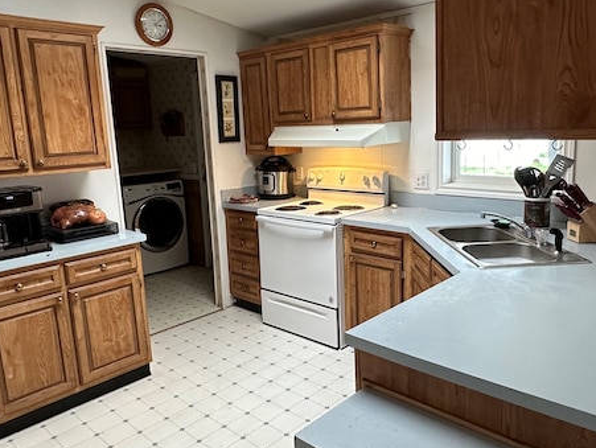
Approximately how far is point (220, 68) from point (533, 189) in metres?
2.56

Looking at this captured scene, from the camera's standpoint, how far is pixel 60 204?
2.93 metres

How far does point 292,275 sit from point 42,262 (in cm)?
156

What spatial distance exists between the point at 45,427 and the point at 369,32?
2.91 metres

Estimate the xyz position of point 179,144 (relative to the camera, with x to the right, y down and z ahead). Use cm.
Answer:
(-132, -89, 527)

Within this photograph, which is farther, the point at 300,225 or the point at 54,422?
the point at 300,225

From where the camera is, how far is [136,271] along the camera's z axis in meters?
2.81

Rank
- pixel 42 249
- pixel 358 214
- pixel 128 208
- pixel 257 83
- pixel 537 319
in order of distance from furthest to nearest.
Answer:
pixel 128 208
pixel 257 83
pixel 358 214
pixel 42 249
pixel 537 319

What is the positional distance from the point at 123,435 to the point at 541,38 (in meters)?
2.48

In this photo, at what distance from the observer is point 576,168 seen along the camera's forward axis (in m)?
2.36

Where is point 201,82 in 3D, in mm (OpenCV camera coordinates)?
(-751, -1111, 3655)

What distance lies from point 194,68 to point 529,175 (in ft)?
10.9

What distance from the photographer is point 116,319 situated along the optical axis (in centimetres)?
276

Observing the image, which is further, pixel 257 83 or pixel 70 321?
pixel 257 83

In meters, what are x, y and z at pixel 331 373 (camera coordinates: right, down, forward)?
(0.21, 0.91, 2.87)

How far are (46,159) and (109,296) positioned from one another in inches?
32.3

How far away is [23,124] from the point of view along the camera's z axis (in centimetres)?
246

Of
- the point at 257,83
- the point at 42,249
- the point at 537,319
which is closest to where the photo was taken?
the point at 537,319

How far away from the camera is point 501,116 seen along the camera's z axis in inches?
45.9

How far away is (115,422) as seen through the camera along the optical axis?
2.53 metres

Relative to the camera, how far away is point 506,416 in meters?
0.99

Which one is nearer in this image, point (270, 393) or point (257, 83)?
point (270, 393)

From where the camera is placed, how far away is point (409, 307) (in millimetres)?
1410
